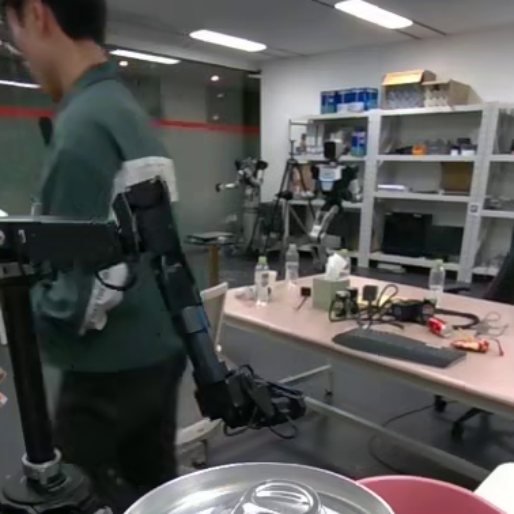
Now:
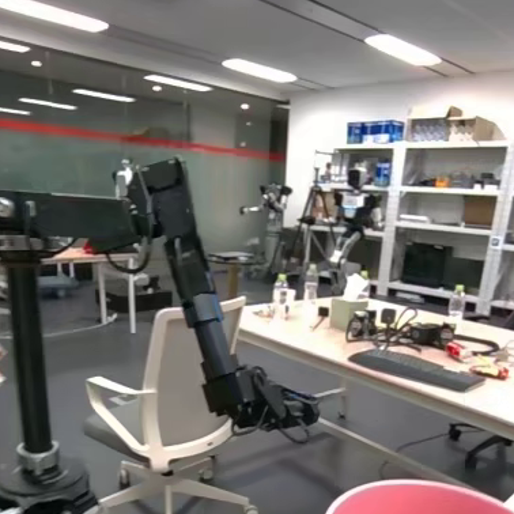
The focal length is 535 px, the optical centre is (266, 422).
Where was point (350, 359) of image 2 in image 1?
[333, 340]
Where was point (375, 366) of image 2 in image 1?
[359, 346]
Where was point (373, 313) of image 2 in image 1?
[354, 291]
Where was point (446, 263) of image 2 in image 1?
[426, 231]
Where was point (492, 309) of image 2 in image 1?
[474, 276]
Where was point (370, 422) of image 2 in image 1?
[357, 397]
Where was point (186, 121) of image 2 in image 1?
[156, 96]
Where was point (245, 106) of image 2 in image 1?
[215, 78]
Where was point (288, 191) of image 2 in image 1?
[264, 165]
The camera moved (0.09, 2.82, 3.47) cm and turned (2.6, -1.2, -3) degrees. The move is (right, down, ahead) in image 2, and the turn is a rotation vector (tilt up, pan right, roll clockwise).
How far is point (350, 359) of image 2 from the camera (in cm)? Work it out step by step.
Match in image 1: (333, 340)
Lens distortion: small
With the camera's turn undone = (333, 340) rotated by (-2.6, 1.2, 3) degrees = (348, 368)
Disparity in y = 368 − 359 = 9 px, too small to triangulate
Depth ≈ 185.7 cm
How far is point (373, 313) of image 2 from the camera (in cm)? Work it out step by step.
Match in image 1: (354, 291)
Lens distortion: small
With the camera's turn undone = (354, 291) rotated by (-2.6, 1.2, 3) degrees = (371, 321)
Disparity in y = 321 − 313 = 8 px, too small to triangulate
Depth ≈ 225.2 cm
